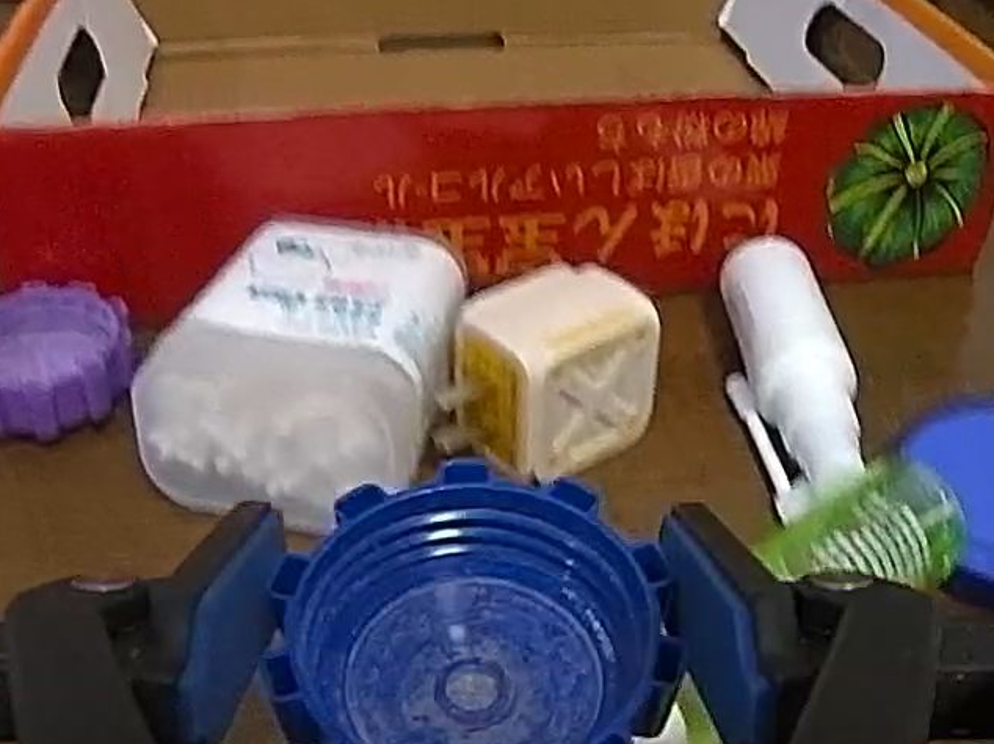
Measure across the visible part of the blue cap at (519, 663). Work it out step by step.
True size ≈ 4.7 cm
Endpoints: (279, 614), (669, 695)
Size in pixels = √((669 − 279)² + (695 − 614)²) = 398 px
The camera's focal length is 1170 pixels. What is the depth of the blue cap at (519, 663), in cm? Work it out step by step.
Distance = focal length × true size / size in pixels = 1170 × 4.7 / 398 = 13.8 cm
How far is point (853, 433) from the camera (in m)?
0.29
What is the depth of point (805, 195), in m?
0.36
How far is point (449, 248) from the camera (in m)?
0.35
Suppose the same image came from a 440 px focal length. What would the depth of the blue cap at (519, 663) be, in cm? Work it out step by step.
Distance = focal length × true size / size in pixels = 440 × 4.7 / 398 = 5.2 cm
